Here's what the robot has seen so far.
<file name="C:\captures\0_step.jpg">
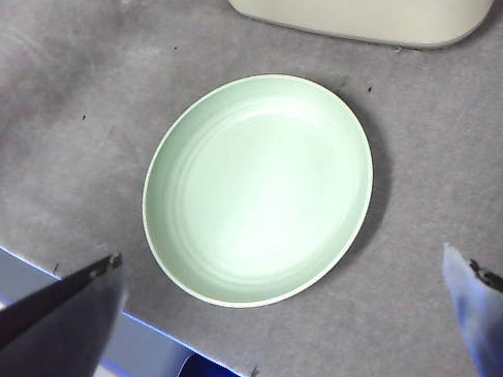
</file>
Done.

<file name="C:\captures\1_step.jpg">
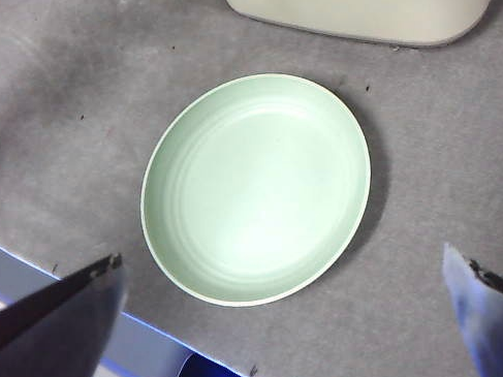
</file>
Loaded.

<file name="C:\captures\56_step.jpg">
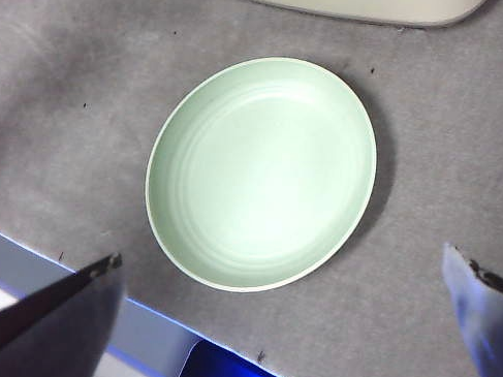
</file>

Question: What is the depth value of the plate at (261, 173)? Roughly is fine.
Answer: about 15 in

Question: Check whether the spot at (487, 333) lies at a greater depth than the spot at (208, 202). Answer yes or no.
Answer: no

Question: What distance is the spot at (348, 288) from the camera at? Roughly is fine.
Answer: about 13 in

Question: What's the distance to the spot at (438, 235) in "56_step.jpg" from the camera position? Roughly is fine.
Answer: about 13 in

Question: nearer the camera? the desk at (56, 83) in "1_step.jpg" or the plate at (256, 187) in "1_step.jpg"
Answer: the plate

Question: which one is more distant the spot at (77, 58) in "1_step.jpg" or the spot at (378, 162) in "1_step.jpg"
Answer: the spot at (77, 58) in "1_step.jpg"

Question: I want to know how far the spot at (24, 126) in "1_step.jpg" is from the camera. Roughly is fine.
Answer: about 21 in

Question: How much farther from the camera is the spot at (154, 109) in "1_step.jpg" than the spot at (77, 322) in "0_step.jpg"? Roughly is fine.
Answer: 14 in

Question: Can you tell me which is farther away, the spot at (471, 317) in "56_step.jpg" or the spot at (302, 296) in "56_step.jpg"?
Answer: the spot at (302, 296) in "56_step.jpg"

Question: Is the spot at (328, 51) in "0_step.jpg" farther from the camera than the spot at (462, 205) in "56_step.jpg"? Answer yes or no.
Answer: yes

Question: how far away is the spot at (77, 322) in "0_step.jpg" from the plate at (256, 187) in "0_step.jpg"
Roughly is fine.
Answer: about 11 in

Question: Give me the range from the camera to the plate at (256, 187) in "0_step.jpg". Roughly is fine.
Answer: about 15 in

